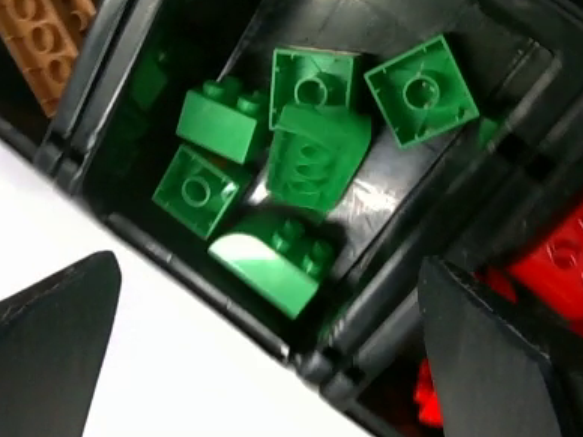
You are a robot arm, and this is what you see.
Moving from the plain green lego at pixel [419, 90] to the green brick at pixel [316, 78], does the horizontal pixel coordinate increase?
No.
If a gripper meant to grasp the leftmost of the green brick at pixel [316, 78] or the plain green lego at pixel [419, 90] in the image slipped onto the other one, which did it end up grasping?
The plain green lego.
